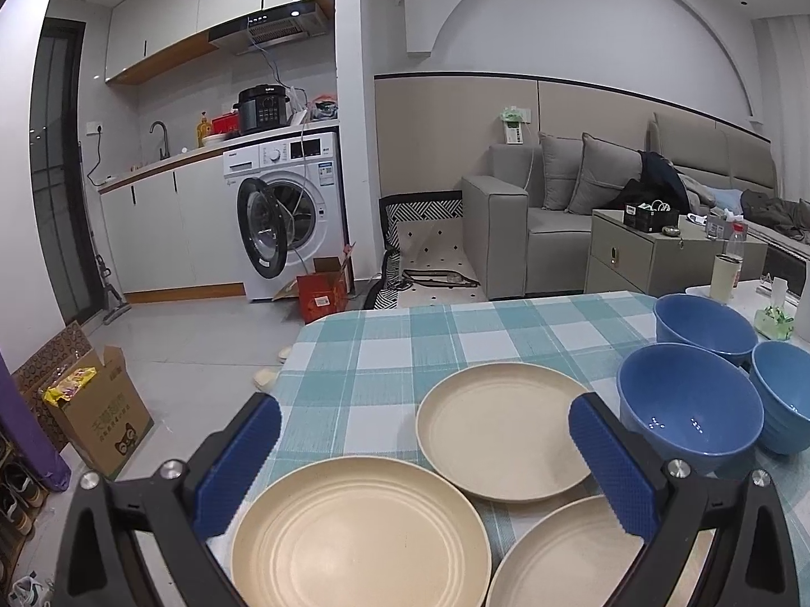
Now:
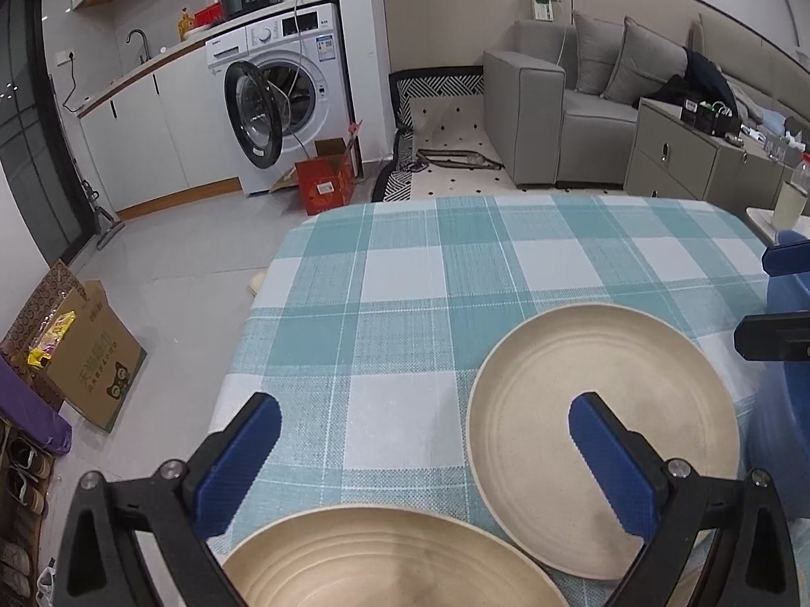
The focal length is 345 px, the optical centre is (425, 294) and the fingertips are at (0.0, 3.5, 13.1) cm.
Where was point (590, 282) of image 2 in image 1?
[510, 355]
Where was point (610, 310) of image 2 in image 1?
[517, 366]
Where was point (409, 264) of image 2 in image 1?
[388, 347]
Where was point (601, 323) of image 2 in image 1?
[509, 374]
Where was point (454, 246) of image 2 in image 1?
[419, 337]
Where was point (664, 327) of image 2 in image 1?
[559, 375]
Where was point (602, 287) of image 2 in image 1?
[518, 357]
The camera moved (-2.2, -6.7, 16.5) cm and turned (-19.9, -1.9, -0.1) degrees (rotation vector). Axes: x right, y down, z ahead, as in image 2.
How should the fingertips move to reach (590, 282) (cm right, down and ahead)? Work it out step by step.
Match in image 1: (510, 355)
Lens distortion: too large to triangulate
Estimated depth ≈ 29.9 cm
Right of the camera ≈ 15.6 cm
Down from the camera ≈ -1.1 cm
Offset = (right, down, depth) - fingertips = (15.6, -1.1, 29.9) - (0.0, 3.5, 13.1) = (15.6, -4.6, 16.8) cm
Between the fingers? no
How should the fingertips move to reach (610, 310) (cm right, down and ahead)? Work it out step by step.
Match in image 1: (517, 366)
Lens distortion: too large to triangulate
Estimated depth ≈ 24.1 cm
Right of the camera ≈ 14.4 cm
Down from the camera ≈ 1.3 cm
Offset = (right, down, depth) - fingertips = (14.4, 1.3, 24.1) - (0.0, 3.5, 13.1) = (14.4, -2.2, 11.0) cm
Between the fingers? no
